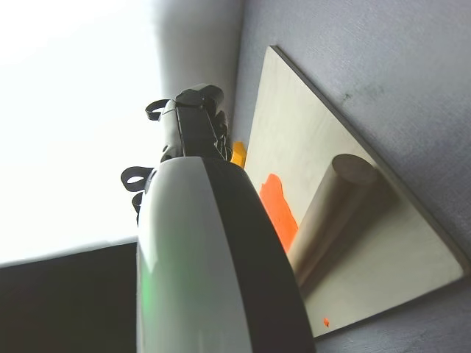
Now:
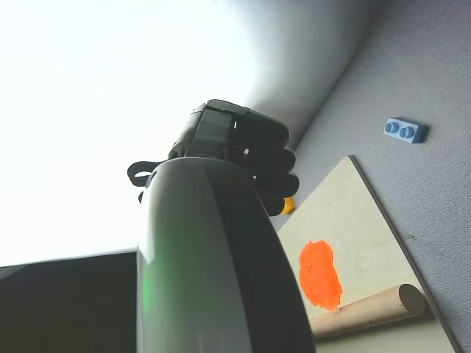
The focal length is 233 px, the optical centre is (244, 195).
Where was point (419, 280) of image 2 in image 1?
[362, 145]
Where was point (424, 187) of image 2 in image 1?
[341, 15]
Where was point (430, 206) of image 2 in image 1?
[354, 32]
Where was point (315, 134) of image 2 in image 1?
[245, 53]
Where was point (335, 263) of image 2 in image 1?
[285, 194]
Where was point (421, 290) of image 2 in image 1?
[367, 157]
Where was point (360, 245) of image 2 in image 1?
[300, 149]
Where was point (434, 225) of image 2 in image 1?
[364, 55]
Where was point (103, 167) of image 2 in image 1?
[23, 133]
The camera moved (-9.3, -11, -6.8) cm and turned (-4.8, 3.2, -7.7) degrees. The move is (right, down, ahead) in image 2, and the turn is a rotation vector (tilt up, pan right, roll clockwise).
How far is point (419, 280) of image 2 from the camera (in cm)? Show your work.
In image 1: (362, 145)
Lens distortion: too large to triangulate
Estimated depth: about 20.8 cm
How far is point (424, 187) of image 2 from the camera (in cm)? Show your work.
In image 1: (341, 15)
Lens distortion: too large to triangulate
Estimated depth: about 20.3 cm
